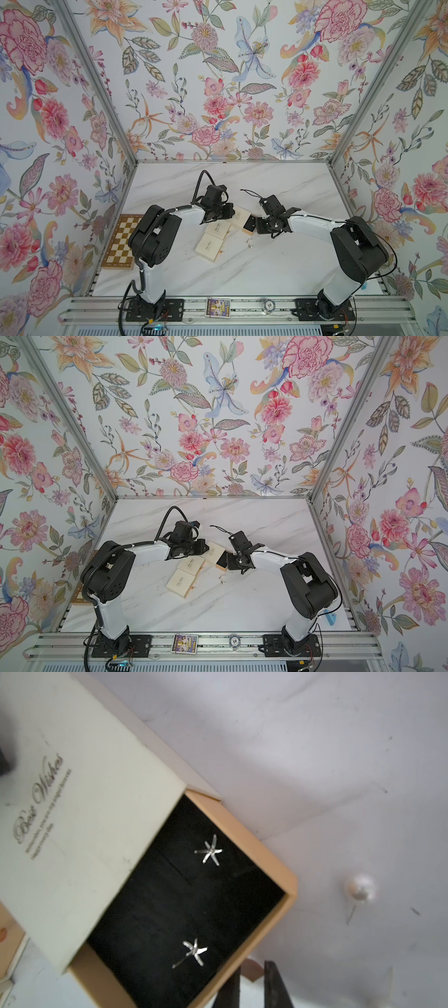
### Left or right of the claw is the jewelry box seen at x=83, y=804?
left

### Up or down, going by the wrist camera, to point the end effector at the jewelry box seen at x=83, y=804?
up

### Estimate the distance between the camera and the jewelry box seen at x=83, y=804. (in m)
0.083

